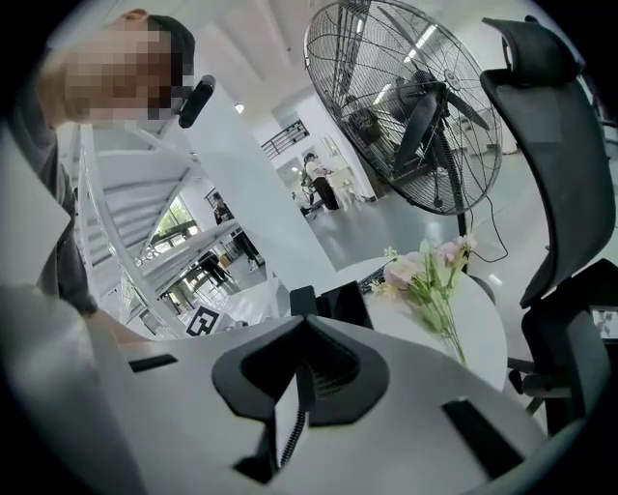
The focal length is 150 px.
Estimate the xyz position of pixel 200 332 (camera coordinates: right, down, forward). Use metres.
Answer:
(-0.163, 0.131, 0.165)

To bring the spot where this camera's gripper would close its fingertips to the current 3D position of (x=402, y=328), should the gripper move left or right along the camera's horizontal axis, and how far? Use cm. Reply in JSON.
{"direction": "right", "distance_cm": 16.7}

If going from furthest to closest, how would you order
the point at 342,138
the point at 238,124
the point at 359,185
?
the point at 359,185 → the point at 342,138 → the point at 238,124

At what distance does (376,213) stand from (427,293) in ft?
7.025

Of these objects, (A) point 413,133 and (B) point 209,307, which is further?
(A) point 413,133

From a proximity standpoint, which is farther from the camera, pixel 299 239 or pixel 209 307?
pixel 299 239

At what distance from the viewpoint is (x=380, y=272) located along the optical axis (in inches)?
13.51

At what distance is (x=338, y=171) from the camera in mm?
2632

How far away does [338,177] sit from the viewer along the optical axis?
270.5cm

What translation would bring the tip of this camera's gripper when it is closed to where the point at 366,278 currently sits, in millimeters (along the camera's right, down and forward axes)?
(151, 39, 252)

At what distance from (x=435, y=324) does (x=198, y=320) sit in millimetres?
373

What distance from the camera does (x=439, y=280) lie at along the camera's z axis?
0.190 meters

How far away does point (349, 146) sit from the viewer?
6.925ft

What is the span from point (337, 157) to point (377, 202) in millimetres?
1187

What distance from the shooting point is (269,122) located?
4.642 meters

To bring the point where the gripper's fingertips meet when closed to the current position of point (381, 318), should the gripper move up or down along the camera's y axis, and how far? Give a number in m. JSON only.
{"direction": "down", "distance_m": 0.092}

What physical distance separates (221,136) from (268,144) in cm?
575.8

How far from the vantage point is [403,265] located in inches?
9.37

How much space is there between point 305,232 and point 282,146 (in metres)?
5.829

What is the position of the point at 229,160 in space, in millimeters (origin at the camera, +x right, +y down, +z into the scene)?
(-337, -340, 511)

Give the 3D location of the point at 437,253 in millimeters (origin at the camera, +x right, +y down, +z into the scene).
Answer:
(222, 18, 207)

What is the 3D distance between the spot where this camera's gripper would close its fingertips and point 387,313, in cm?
22.5

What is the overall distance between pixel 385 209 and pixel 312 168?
2.050m

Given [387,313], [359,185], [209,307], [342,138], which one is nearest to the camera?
[209,307]

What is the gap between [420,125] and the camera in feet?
0.826

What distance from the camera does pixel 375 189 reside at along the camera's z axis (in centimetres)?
231.0

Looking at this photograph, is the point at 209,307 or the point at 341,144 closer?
the point at 209,307
